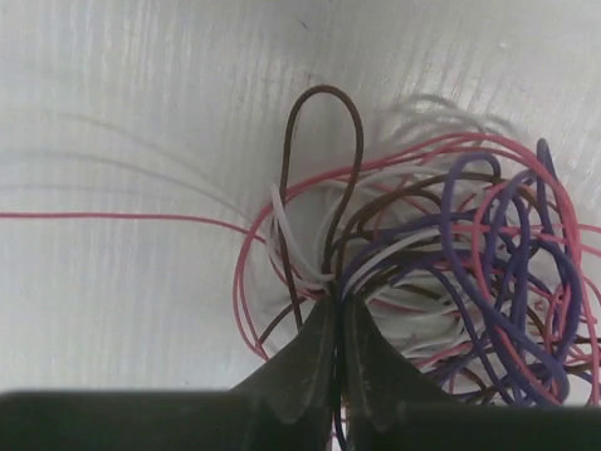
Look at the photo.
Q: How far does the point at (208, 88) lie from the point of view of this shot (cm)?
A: Estimated at 15.0cm.
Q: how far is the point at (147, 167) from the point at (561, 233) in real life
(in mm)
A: It's about 129mm.
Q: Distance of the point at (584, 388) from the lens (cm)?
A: Roughly 16.7cm.
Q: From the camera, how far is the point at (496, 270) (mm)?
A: I'd say 143mm.
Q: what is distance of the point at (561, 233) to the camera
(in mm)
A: Estimated at 143mm.
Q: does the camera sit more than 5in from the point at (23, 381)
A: Yep
